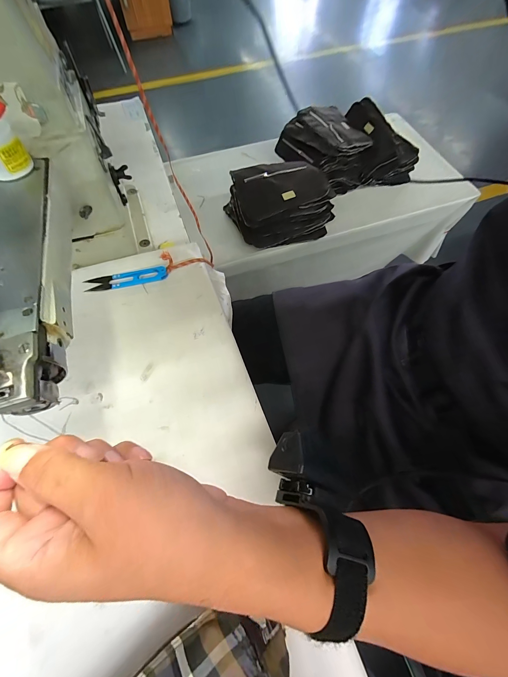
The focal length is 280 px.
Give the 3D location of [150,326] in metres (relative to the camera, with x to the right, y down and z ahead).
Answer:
(-0.123, -0.015, 0.338)

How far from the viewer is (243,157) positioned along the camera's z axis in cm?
89.2

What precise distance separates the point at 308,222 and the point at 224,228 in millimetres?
225

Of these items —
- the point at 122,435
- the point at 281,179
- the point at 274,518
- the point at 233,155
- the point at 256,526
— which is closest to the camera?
the point at 256,526

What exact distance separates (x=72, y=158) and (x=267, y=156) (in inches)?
30.16

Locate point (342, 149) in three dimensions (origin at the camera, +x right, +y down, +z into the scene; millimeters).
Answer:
(218, -462, 697)

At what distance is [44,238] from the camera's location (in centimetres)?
22.2

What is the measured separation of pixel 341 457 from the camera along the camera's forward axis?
0.404 meters

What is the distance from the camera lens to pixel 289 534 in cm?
16.1

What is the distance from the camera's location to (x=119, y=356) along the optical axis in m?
0.321

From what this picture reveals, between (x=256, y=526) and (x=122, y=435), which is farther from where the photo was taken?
(x=122, y=435)

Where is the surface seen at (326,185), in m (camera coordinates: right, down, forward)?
(0.166, -0.354, 0.656)

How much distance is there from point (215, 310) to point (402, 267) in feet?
1.058

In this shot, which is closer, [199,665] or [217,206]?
[199,665]

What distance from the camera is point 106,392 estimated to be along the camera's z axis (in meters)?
0.299

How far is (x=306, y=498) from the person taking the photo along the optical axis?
0.622ft

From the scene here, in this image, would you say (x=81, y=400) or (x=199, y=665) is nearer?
(x=199, y=665)

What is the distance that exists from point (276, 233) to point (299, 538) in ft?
2.028

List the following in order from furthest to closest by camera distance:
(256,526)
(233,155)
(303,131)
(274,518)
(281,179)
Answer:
(233,155) > (303,131) > (281,179) > (274,518) > (256,526)

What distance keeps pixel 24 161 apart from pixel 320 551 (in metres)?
0.367

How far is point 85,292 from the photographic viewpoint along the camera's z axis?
35.3 centimetres

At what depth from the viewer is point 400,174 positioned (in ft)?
2.623

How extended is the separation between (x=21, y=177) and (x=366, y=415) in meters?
0.469
